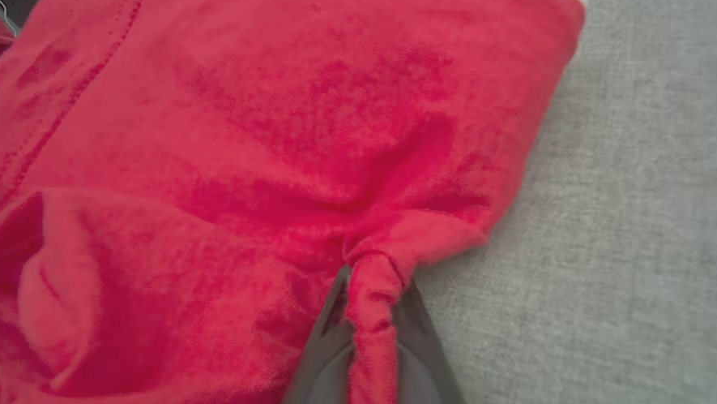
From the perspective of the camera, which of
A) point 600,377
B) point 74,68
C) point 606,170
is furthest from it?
point 74,68

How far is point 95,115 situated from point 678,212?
0.454ft

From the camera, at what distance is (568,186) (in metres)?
0.091

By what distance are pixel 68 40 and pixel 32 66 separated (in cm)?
1.3

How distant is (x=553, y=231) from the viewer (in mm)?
85

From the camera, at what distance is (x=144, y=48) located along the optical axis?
0.111 metres

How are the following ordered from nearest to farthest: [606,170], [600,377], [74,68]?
[600,377] → [606,170] → [74,68]

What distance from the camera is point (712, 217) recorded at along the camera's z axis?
2.99 inches

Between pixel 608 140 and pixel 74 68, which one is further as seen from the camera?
pixel 74 68

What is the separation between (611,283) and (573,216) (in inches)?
0.66

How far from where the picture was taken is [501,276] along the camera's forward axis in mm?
83

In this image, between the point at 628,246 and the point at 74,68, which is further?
the point at 74,68

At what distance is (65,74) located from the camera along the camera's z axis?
0.376 ft

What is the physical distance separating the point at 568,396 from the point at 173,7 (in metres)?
0.132

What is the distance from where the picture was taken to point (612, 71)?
10.8cm

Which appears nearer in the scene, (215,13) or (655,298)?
(655,298)

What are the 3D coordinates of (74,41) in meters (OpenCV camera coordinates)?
(-0.082, -0.046, 0.119)

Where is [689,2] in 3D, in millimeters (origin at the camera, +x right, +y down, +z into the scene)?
(96, -58, 116)

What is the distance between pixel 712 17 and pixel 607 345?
101 millimetres

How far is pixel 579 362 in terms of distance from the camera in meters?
0.069

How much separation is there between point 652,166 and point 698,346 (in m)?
0.040

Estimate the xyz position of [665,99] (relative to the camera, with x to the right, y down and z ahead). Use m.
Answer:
(0.074, -0.025, 0.097)

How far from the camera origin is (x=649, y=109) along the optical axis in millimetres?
96
